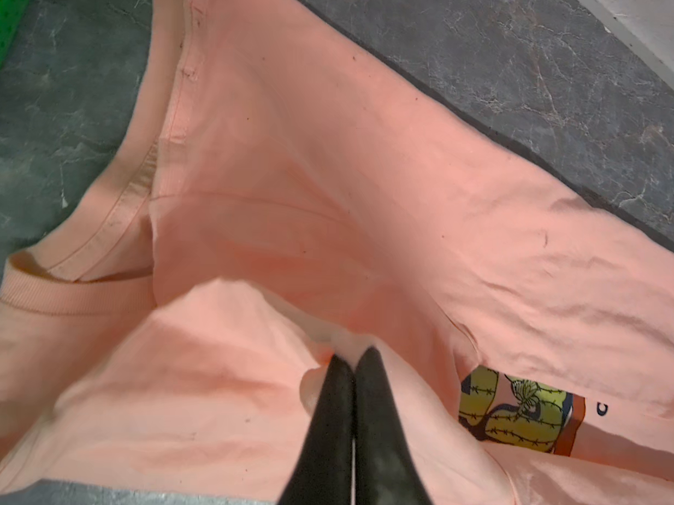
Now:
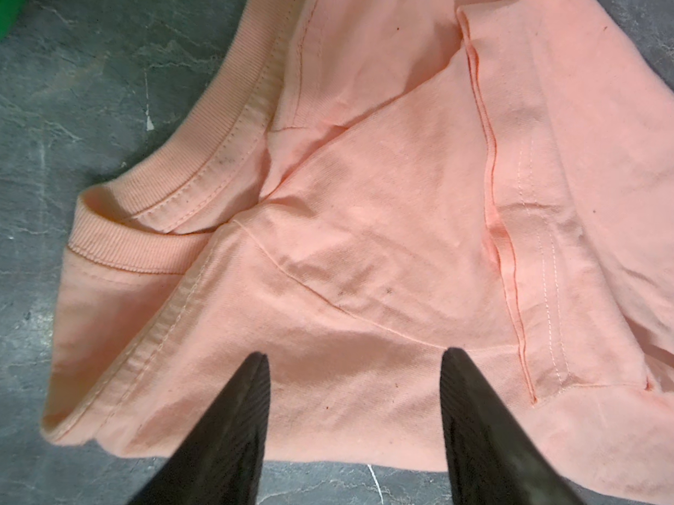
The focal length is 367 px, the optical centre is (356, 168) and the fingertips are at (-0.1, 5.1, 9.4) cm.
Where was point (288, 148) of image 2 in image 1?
[164, 211]
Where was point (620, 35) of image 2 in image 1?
[429, 101]
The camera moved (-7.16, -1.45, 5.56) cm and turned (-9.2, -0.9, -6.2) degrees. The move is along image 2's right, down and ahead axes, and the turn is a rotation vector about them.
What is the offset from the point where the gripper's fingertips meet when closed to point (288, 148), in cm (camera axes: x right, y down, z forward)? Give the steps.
In image 1: (164, 211)
Lens distortion: small
With the camera's turn undone = (164, 211) rotated by (9.2, 0.9, 6.2) degrees = (171, 131)
Parallax in x = 171 - 288 = -117 px
Pixels from centre = 171 - 356 = -185 px
Depth = (focal length × move right - pixels from centre × move ahead) / parallax = (367 × (-7.16) - (-185) × 5.56) / (-117) = (-2627.72 - (-1028.6)) / (-117) = -1599.12 / (-117) = 13.7 cm
Right of the camera = (x - centre x) × depth / focal length = (288 - 356) × 13.7 / 367 = -2.5 cm
Down from the camera = (y - centre y) × depth / focal length = (148 - 168) × 13.7 / 367 = -0.7 cm
From the fingertips = (right, down, depth) - fingertips = (-2.5, -0.7, 13.7) - (-0.1, 5.1, 9.4) = (-2.4, -5.8, 4.3) cm
Would closing now pinch that exact spot? no
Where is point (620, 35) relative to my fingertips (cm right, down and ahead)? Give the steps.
In image 1: (429, 101)
Lens distortion: small
With the camera's turn undone = (429, 101) rotated by (9.2, 0.9, 6.2) degrees = (449, 47)
Parallax in x = 449 - 620 = -171 px
Pixels from centre = 449 - 356 = 93 px
Depth = (focal length × move right - pixels from centre × move ahead) / parallax = (367 × (-7.16) - 93 × 5.56) / (-171) = (-2627.72 - 517.08) / (-171) = -3144.8 / (-171) = 18.4 cm
Right of the camera ≈ 13.3 cm
Down from the camera ≈ -6.2 cm
From the fingertips = (right, down, depth) - fingertips = (13.3, -6.2, 18.4) - (-0.1, 5.1, 9.4) = (13.4, -11.3, 9.0) cm
Would closing now pinch that exact spot? no
